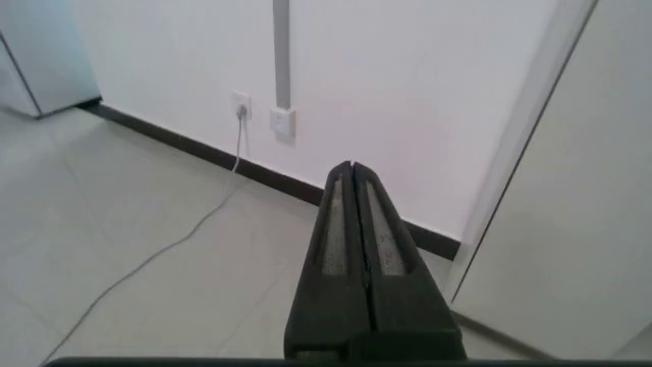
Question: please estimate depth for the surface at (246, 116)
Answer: The surface at (246, 116) sits about 1059 mm away.

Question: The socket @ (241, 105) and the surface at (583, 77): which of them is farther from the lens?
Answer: The socket @ (241, 105) is further away.

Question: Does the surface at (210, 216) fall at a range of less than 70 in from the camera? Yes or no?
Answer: Yes

